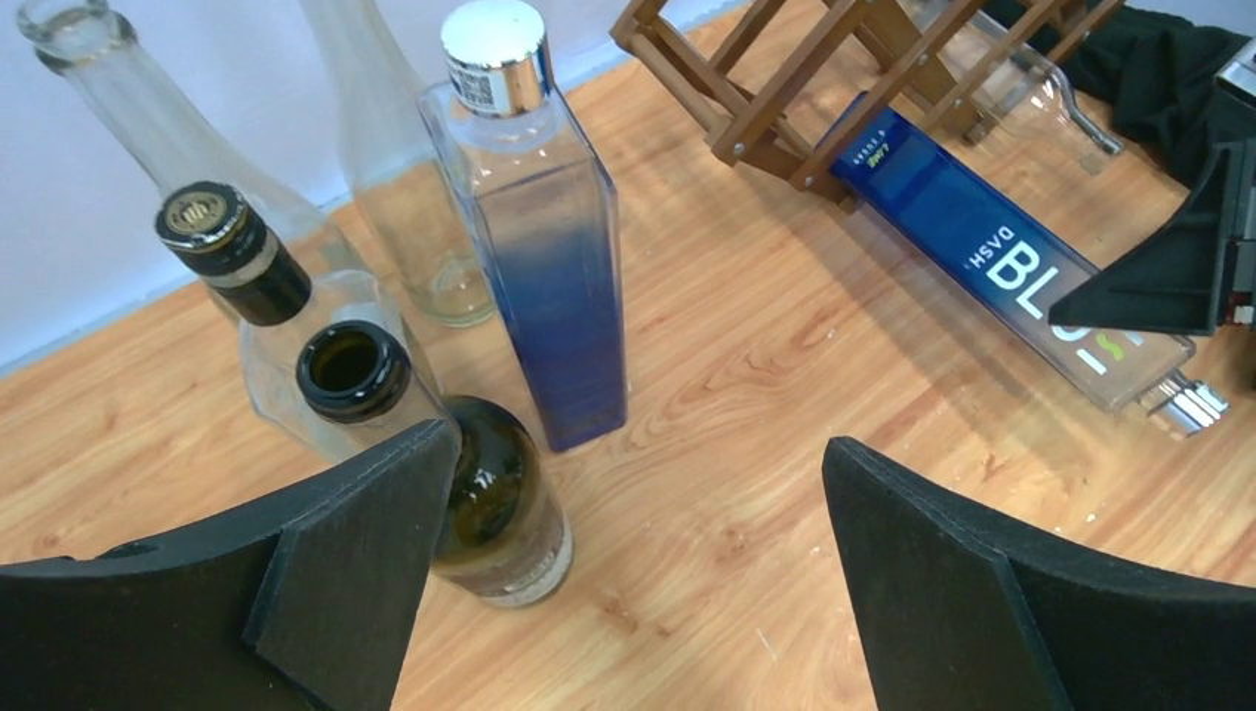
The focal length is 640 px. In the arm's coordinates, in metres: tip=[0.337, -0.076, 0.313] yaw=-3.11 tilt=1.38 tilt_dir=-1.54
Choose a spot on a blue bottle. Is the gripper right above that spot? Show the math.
Blue bottle: at (525, 174)
Spot straight below the gripper: (655, 615)
Gap right in the picture ≈ -0.042 m
Gap up in the picture ≈ 0.108 m
Picture right, in the arm's axes = (cos(yaw), sin(yaw)) = (cos(-3.11), sin(-3.11)) = (-1.000, -0.032)
Picture up, in the arm's axes = (-sin(yaw), cos(yaw)) = (0.032, -1.000)
Move = gap right * picture right + gap up * picture up = -0.042 * (-1.000, -0.032) + 0.108 * (0.032, -1.000) = (0.045, -0.107) m
Target = tip + move = (0.337, -0.076) + (0.045, -0.107) = (0.382, -0.183) m
Distance to move = sqrt(0.045^2 + (-0.107)^2) = 0.116 m
Lined up (within 0.02 m)? 0.116 >= 0.02, so no
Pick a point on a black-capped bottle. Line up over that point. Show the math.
Black-capped bottle: at (504, 548)
Spot straight below the gripper: (655, 615)
Gap right in the picture ≈ -0.060 m
Gap up in the picture ≈ 0.003 m
Picture right, in the arm's axes = (cos(yaw), sin(yaw)) = (cos(-3.11), sin(-3.11)) = (-1.000, -0.032)
Picture up, in the arm's axes = (-sin(yaw), cos(yaw)) = (0.032, -1.000)
Move = gap right * picture right + gap up * picture up = -0.060 * (-1.000, -0.032) + 0.003 * (0.032, -1.000) = (0.060, -0.001) m
Target = tip + move = (0.337, -0.076) + (0.060, -0.001) = (0.397, -0.077) m
Distance to move = sqrt(0.060^2 + (-0.001)^2) = 0.060 m
Lined up to begin with (within 0.02 m)? 0.060 >= 0.02, so no
